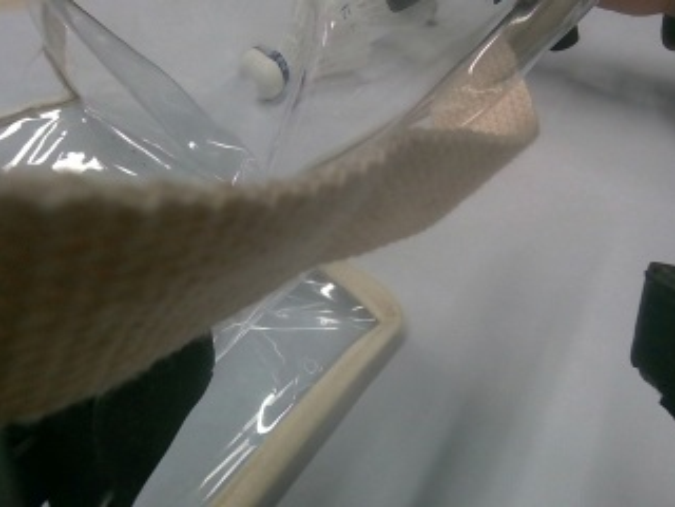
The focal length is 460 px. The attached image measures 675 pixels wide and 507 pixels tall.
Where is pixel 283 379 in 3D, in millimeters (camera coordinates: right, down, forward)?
(-18, 44, 161)

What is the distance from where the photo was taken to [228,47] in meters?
0.346

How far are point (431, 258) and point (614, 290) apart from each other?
0.086 metres

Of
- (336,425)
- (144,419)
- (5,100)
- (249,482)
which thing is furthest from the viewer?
(5,100)

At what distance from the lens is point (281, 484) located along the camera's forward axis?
5.46 inches

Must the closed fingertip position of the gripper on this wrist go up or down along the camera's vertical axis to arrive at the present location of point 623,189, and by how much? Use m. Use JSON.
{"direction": "up", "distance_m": 0.045}

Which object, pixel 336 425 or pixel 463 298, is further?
pixel 463 298

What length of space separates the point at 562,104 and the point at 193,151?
254 mm

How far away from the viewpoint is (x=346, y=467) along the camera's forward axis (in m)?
0.144

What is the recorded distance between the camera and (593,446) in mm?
151

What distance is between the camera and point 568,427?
0.156 m

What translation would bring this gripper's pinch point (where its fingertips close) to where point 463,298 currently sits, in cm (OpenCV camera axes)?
(3.5, 1.2, 8.1)

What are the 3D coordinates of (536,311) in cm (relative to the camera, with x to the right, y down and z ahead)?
(8.6, 2.5, 19.0)

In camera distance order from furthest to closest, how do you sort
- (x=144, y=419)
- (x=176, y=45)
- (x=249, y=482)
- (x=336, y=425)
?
(x=176, y=45) > (x=336, y=425) > (x=249, y=482) > (x=144, y=419)

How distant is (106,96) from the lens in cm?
28.9

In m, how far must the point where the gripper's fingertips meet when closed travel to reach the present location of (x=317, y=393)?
0.059

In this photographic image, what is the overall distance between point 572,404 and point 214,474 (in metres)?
0.126

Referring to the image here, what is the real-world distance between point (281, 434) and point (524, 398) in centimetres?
8.8

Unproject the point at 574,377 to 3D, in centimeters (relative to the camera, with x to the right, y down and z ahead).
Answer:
(9.2, 4.8, 16.9)

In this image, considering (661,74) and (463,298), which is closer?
(463,298)

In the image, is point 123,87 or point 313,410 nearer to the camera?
point 313,410

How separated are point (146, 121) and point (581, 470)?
273 millimetres

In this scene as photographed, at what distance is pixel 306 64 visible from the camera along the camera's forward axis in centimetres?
30.4

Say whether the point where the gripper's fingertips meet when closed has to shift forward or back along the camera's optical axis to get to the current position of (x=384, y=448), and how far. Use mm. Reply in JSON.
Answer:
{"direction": "forward", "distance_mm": 37}

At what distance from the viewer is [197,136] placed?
265 mm

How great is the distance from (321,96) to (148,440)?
26.9 cm

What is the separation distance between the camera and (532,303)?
19.3 cm
